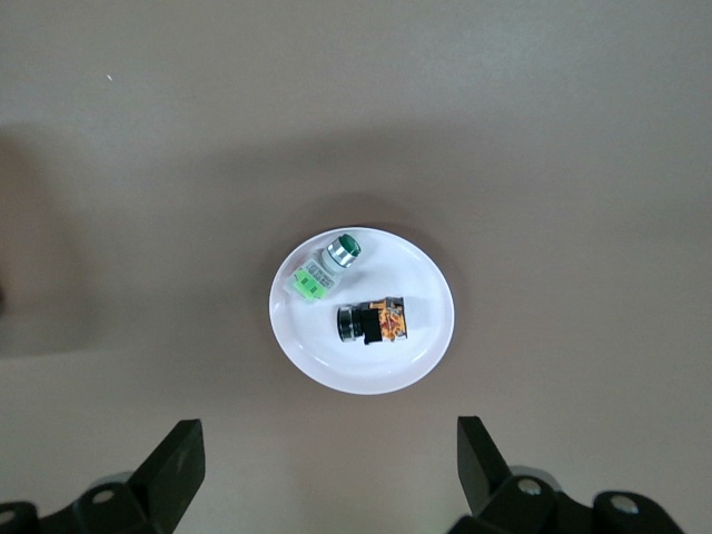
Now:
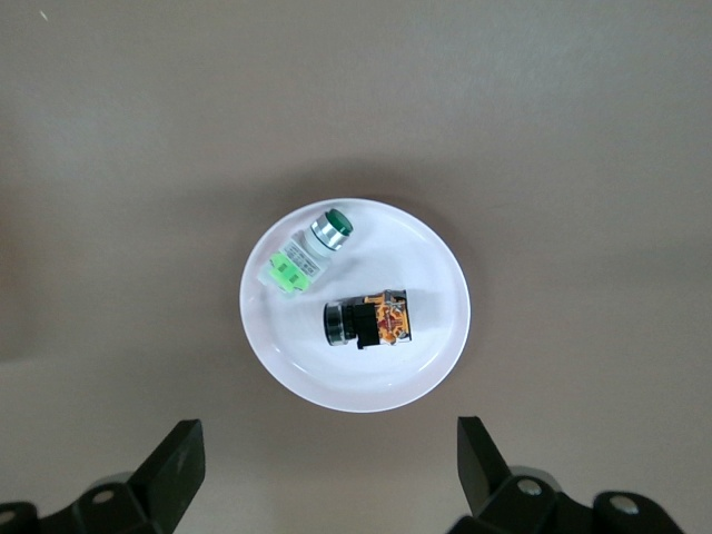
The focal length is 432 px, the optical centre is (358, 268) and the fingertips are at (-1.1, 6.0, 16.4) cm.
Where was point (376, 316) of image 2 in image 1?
[379, 319]
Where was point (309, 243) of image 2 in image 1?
[326, 262]
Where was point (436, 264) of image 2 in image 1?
[427, 277]
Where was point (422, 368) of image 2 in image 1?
[416, 359]
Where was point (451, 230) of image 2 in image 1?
[439, 249]
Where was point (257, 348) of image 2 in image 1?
[282, 343]
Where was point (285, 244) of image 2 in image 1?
[306, 262]
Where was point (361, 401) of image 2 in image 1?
[366, 384]
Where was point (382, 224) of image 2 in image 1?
[384, 245]
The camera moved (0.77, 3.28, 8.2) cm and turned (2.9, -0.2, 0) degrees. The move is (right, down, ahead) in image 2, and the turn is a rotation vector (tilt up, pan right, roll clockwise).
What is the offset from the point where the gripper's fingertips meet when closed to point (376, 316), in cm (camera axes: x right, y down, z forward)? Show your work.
Match in image 1: (379, 319)
Lens distortion: small
Without the rotation = (379, 319) rotated by (-2.9, 0.2, 0) degrees = (381, 341)
Disparity in y = 341 − 316 = 25 px
Pixels from centre = 341 − 268 = 73 px
Depth = (focal length × move down − pixels from centre × move ahead) ÷ disparity = (432 × 3.28 − 73 × 8.2) ÷ 25 = (1416.96 − 598.6) ÷ 25 = 818.36 ÷ 25 = 32.7 cm
Right of the camera = (x − centre x) × depth ÷ focal length = (376 − 358) × 32.7 ÷ 432 = 1.4 cm
Down from the camera = (y − centre y) × depth ÷ focal length = (316 − 268) × 32.7 ÷ 432 = 3.6 cm
From the fingertips = (right, down, depth) − fingertips = (1.4, 3.6, 32.7) − (-1.1, 6.0, 16.4) = (2.5, -2.4, 16.3) cm
Between the fingers? no
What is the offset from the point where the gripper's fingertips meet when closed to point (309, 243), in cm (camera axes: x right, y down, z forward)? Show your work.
Match in image 1: (326, 262)
Lens distortion: small
Without the rotation = (326, 262) rotated by (-2.9, 0.2, 0) degrees = (327, 284)
Disparity in y = 284 − 243 = 41 px
Pixels from centre = 284 − 268 = 16 px
Depth = (focal length × move down − pixels from centre × move ahead) ÷ disparity = (432 × 3.28 − 16 × 8.2) ÷ 41 = (1416.96 − 131.2) ÷ 41 = 1285.76 ÷ 41 = 31.4 cm
Right of the camera = (x − centre x) × depth ÷ focal length = (309 − 358) × 31.4 ÷ 432 = -3.6 cm
Down from the camera = (y − centre y) × depth ÷ focal length = (243 − 268) × 31.4 ÷ 432 = -1.8 cm
From the fingertips = (right, down, depth) − fingertips = (-3.6, -1.8, 31.4) − (-1.1, 6.0, 16.4) = (-2.5, -7.8, 15.0) cm
Between the fingers? no
